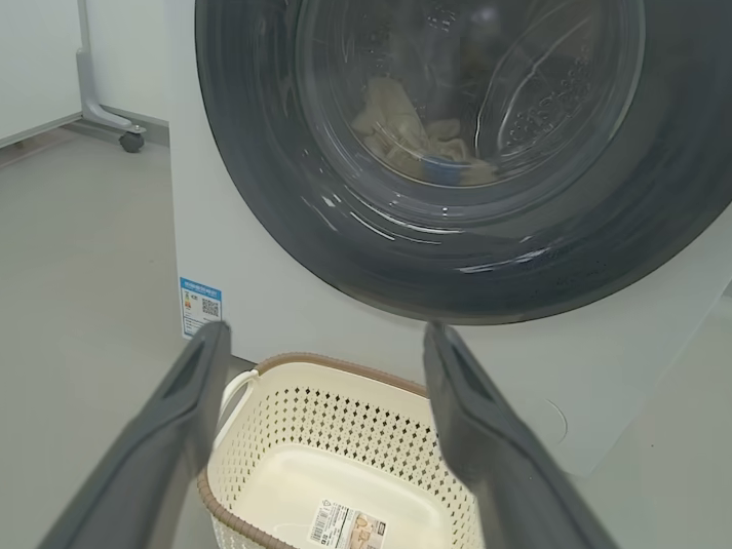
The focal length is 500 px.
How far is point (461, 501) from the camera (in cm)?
56.0
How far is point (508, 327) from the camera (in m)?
0.554
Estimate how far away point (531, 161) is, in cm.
47.7
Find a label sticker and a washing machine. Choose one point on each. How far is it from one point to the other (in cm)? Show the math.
Label sticker: pixel (349, 530), depth ≈ 56.5 cm
Washing machine: pixel (595, 35), depth ≈ 40.4 cm
Offset in the image plane ≈ 52.7 cm
Depth offset = 56.5 - 40.4 = 16.1 cm
Straight-line distance = sqrt(offset in the image plane^2 + depth offset^2) = sqrt(52.7^2 + 16.1^2) = 55.1 cm
